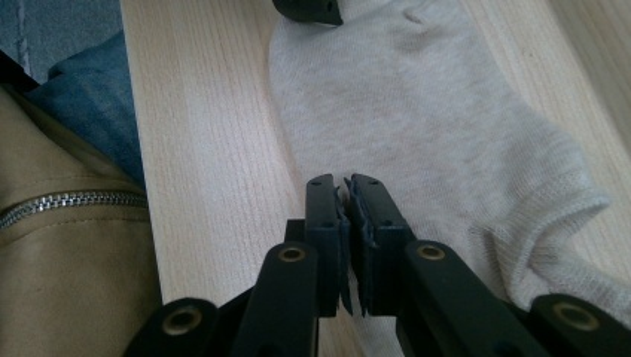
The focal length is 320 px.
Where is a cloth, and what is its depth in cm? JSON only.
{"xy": [404, 113], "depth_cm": 12.0}
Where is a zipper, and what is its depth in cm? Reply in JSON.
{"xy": [66, 200], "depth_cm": 15.2}
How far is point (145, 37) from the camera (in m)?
0.140
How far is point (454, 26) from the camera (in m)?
0.126
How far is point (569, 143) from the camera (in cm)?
10.9
